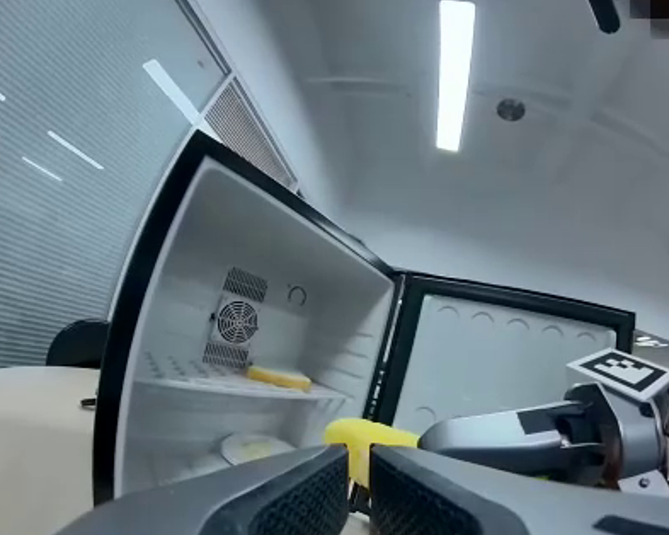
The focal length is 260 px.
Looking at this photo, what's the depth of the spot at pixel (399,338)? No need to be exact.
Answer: 42 centimeters
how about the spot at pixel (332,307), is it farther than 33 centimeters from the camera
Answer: yes
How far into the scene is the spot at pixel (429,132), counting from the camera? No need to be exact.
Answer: 255 centimeters
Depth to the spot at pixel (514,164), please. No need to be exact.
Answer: 245 centimeters
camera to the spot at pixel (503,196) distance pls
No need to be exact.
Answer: 264 centimeters
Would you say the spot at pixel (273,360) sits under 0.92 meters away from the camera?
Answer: yes
